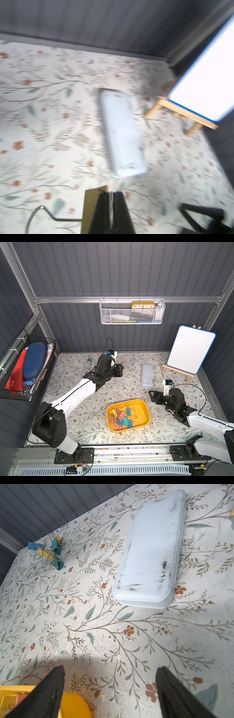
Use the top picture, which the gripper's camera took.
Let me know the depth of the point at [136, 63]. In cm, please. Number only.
57.2
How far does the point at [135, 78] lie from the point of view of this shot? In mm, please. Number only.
533
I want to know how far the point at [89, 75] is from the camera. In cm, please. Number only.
42.6
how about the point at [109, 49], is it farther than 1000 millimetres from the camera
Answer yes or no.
no
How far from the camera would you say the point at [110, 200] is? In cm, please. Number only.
8.7
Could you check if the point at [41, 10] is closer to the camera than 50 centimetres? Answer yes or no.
yes
